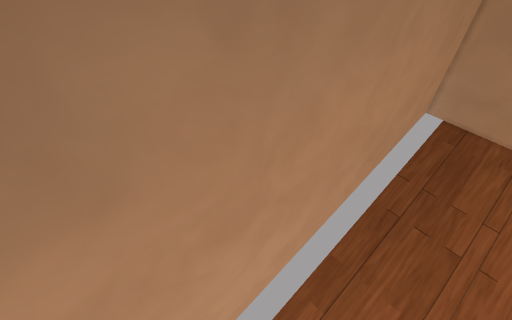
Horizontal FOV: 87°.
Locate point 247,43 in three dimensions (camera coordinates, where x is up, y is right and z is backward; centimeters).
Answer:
(30.1, -2.2, -69.8)

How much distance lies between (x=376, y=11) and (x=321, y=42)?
35.4cm

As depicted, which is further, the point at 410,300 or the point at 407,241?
the point at 407,241

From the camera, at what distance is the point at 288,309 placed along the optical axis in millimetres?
2121

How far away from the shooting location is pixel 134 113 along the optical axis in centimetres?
58.1

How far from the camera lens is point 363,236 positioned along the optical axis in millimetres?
2394

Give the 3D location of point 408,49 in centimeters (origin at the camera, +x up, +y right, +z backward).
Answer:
(64.9, 89.6, -158.4)

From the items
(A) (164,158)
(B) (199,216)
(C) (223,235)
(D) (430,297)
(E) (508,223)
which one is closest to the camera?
(A) (164,158)

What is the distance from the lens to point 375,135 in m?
2.109

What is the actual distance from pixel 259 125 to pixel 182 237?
0.485 meters

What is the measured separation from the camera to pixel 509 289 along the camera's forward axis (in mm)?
2023

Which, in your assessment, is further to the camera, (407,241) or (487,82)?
(487,82)

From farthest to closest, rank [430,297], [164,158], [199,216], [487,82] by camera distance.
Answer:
[487,82]
[430,297]
[199,216]
[164,158]

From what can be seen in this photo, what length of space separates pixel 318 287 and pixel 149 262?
1.694 m

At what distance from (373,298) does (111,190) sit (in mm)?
2167

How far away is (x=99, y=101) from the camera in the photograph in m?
0.516

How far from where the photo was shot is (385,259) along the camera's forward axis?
88.83 inches

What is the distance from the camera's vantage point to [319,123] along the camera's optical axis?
1.267 metres

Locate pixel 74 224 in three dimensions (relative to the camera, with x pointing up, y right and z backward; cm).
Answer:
(-14.9, -42.0, -62.3)

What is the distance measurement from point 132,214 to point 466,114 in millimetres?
3381

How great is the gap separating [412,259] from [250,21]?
2.349m

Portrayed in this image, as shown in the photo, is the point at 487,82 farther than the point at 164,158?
Yes

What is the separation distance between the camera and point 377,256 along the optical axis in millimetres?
2278
